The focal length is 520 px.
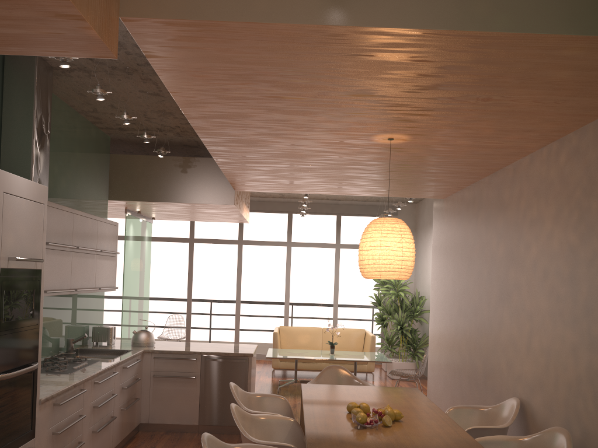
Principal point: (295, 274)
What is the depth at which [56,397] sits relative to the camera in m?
3.58

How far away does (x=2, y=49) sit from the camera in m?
2.06

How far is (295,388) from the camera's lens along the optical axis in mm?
8146

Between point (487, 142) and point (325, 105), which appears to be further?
point (487, 142)

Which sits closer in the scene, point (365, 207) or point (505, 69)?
point (505, 69)

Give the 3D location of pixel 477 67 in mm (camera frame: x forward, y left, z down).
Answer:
(2483, -881, -994)

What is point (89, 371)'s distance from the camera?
4.32 metres

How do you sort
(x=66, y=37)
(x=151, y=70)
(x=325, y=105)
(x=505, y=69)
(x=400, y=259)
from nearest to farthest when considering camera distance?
1. (x=66, y=37)
2. (x=505, y=69)
3. (x=325, y=105)
4. (x=400, y=259)
5. (x=151, y=70)

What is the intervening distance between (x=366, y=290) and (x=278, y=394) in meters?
3.83

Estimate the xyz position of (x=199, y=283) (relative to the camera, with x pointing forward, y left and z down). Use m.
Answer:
(10.77, 2.00, 0.20)

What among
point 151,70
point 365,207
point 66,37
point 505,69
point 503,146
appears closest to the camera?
point 66,37

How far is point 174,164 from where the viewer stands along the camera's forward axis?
638 cm

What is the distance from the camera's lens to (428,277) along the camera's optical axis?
9.68 meters

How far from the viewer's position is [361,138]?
149 inches

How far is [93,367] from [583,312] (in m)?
3.84

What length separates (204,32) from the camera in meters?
2.23

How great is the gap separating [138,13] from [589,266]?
9.45ft

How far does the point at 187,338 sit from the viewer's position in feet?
35.3

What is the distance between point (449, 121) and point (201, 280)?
26.6 ft

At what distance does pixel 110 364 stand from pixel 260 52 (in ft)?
10.8

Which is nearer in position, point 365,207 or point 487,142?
point 487,142

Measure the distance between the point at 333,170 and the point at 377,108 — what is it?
181cm

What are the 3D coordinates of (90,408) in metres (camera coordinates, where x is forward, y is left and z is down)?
(4.21, 1.67, 1.10)
